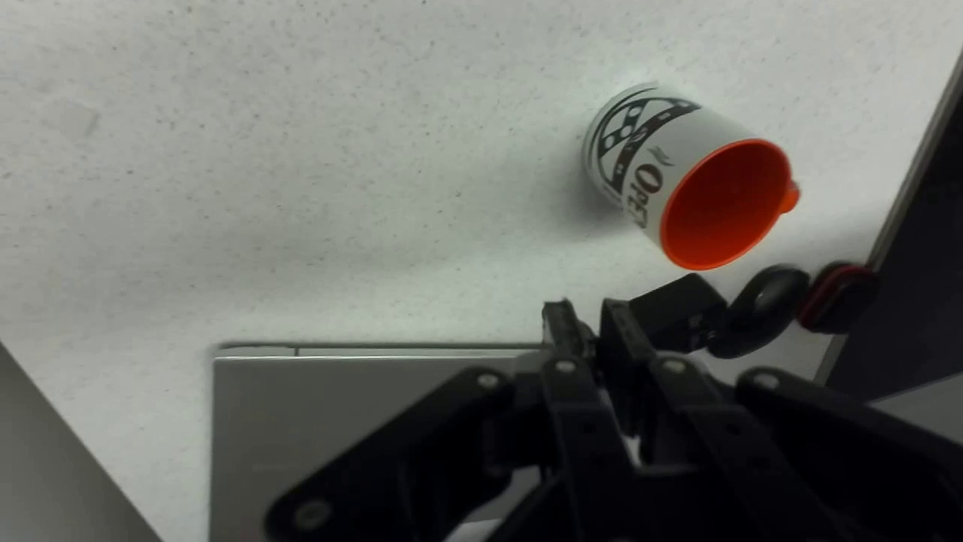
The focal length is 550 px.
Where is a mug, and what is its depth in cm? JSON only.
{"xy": [730, 196], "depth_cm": 34.3}
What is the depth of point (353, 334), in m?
0.40
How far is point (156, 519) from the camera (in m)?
0.45
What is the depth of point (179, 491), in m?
0.44
